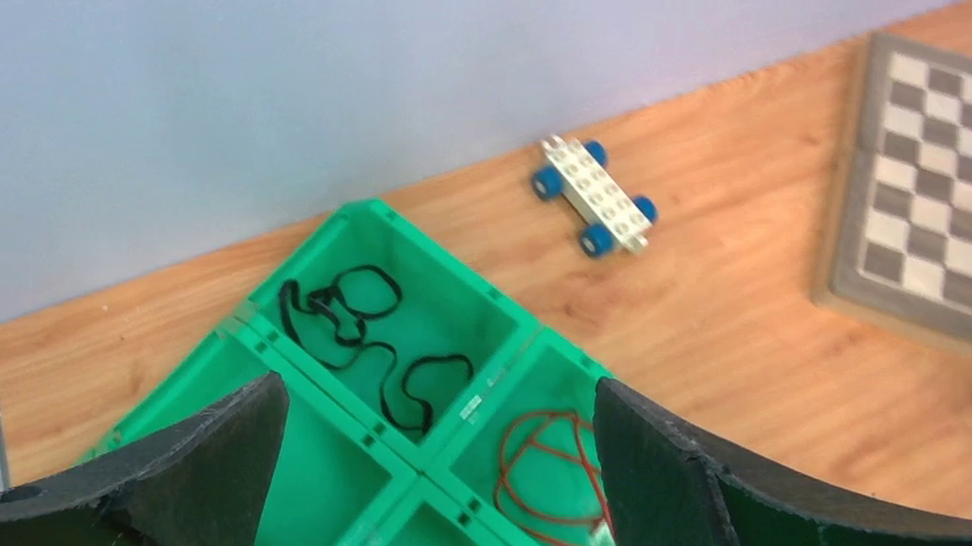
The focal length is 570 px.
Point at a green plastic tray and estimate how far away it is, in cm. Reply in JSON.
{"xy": [458, 317], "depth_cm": 41.9}
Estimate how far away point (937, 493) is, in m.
0.41
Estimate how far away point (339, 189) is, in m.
0.45
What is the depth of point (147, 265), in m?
0.44
